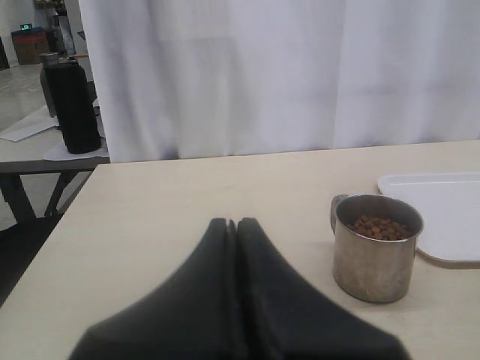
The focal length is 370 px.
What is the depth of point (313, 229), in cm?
48.0
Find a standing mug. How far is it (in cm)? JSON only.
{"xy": [375, 251], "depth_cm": 33.6}
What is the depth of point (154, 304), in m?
0.066
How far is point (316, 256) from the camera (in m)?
0.433
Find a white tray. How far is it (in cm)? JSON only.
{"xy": [450, 217], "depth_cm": 48.6}
